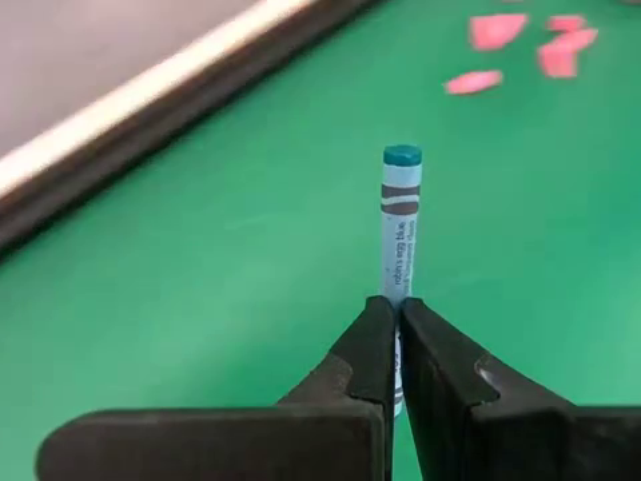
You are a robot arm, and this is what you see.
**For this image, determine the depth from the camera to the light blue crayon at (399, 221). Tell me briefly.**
Estimated at 0.092 m.

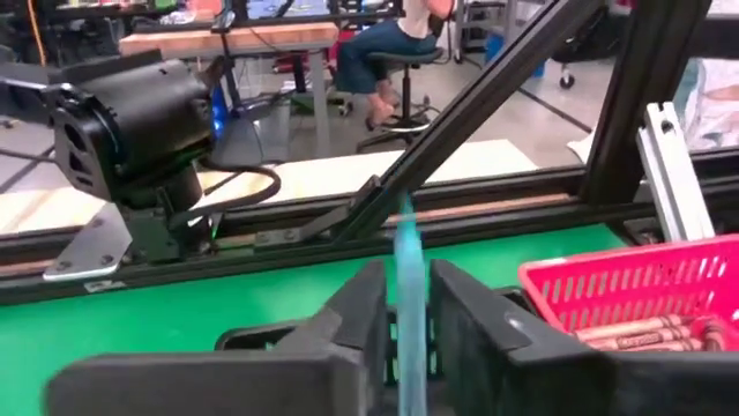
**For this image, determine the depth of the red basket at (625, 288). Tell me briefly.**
Estimated at 0.213 m.

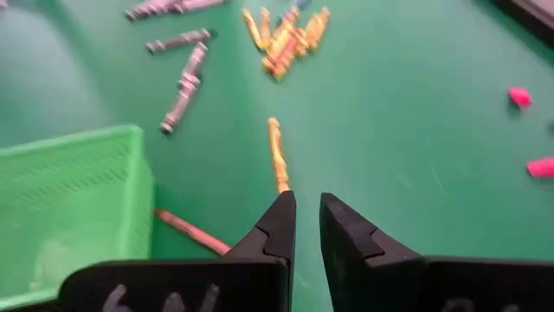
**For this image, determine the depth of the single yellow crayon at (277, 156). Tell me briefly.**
Estimated at 0.255 m.

